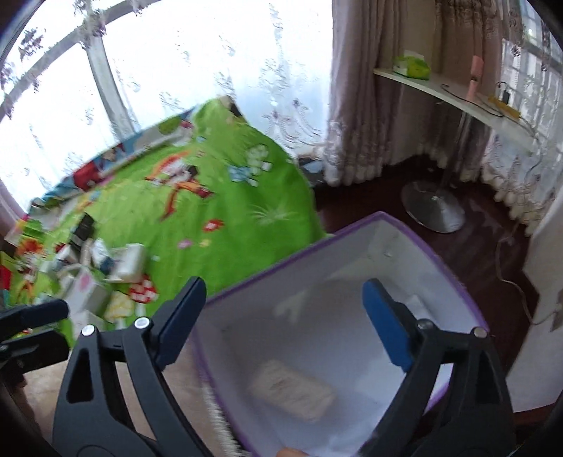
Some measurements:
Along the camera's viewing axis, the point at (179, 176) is 432 mm out.
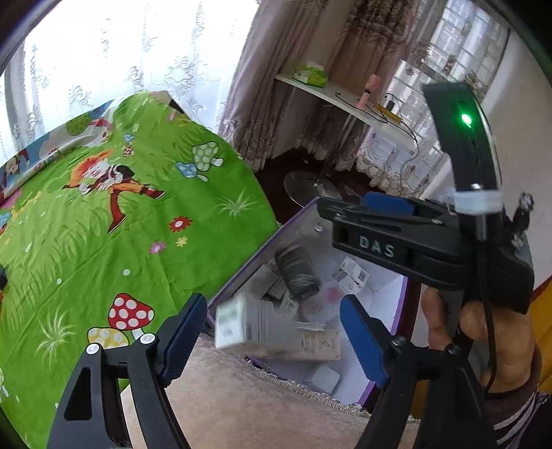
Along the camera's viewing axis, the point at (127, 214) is 276 mm out.
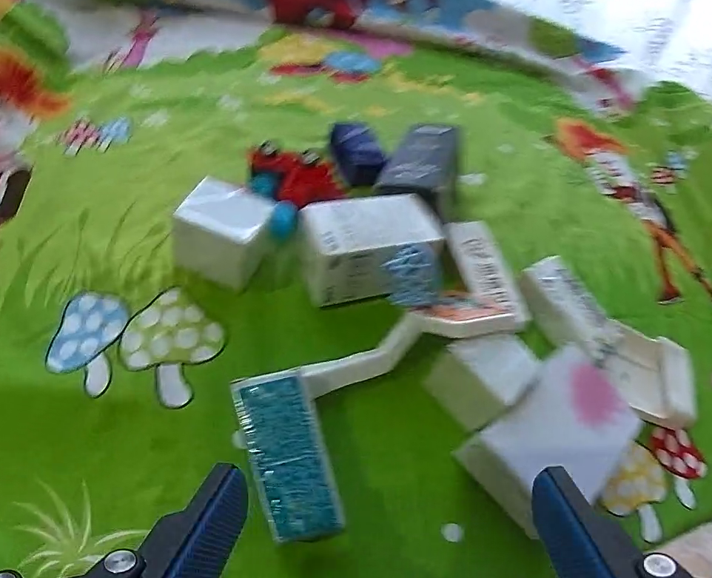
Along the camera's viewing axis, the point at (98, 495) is 173 mm out.
